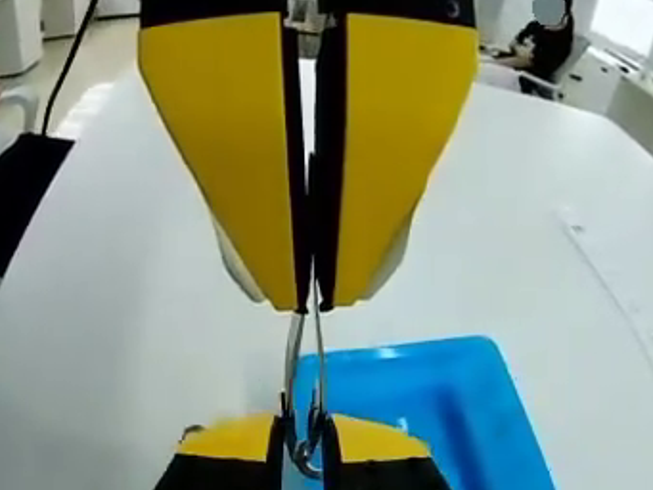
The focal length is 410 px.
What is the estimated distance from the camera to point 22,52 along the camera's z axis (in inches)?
90.75

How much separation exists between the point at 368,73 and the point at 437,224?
347mm

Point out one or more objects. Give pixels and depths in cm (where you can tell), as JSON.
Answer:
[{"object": "thin metal tweezers", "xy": [293, 353]}, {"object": "box", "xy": [477, 420], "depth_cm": 22.1}]

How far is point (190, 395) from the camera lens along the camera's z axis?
0.224 m

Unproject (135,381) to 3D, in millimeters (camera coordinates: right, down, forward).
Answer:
(-118, 86, 222)

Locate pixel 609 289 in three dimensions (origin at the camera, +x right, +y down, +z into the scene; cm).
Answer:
(30.3, 4.9, 35.6)

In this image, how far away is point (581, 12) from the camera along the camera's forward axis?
10.696 feet

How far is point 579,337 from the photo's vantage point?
0.303 m

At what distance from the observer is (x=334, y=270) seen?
67 mm

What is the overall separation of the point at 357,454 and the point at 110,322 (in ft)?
0.741

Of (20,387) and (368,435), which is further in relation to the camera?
(20,387)

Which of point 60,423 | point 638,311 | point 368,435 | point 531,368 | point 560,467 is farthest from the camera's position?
point 638,311

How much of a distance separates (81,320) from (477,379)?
0.265 m

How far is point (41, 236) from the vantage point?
0.952ft

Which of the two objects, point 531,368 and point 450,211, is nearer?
point 531,368

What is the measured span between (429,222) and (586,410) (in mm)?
228

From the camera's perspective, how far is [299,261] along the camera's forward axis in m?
0.066

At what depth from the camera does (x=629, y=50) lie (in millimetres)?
3568
